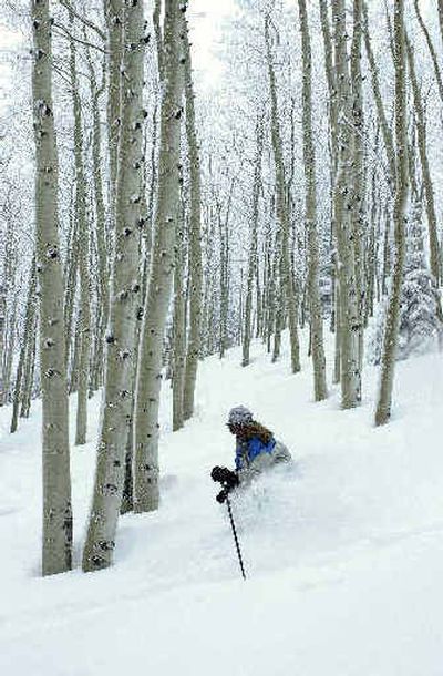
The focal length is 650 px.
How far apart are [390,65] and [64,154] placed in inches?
437

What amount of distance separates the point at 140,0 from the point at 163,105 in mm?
1101

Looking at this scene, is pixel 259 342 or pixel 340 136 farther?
pixel 259 342

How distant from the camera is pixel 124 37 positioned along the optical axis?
5.21 metres

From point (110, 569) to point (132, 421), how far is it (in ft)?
7.43

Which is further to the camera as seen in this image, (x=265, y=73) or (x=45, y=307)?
(x=265, y=73)

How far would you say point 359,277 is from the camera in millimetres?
12352

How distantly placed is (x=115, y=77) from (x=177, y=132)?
5.13 feet

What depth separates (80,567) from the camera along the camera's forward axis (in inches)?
215

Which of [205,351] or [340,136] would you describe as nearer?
[340,136]

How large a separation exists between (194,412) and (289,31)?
11.0 meters

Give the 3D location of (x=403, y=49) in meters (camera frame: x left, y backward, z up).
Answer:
(-2.08, -7.35, 3.29)

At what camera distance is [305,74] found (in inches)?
457

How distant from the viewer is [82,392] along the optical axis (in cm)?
1377

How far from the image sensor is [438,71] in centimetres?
1301

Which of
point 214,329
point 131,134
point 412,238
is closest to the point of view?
point 131,134

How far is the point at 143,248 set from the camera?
11.5 metres

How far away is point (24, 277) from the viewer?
40.6 meters

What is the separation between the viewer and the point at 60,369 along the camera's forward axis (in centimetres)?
552

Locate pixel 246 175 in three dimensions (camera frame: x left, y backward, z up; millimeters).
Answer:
(-997, -25812, 6489)

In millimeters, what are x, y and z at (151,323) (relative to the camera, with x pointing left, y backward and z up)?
(705, -6473, 150)

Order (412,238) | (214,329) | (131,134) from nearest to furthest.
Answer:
1. (131,134)
2. (412,238)
3. (214,329)

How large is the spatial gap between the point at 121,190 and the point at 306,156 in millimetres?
7367
